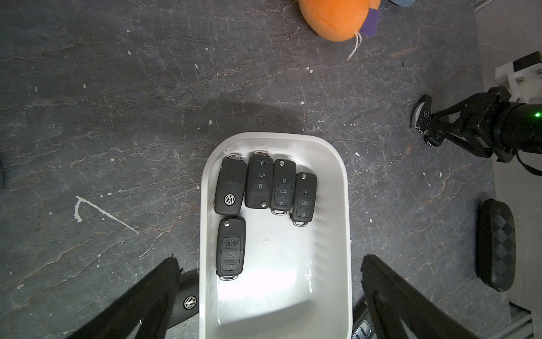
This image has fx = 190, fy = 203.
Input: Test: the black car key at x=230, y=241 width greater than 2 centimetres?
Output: Yep.
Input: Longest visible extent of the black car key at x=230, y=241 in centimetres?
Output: Approximately 6.9 centimetres.
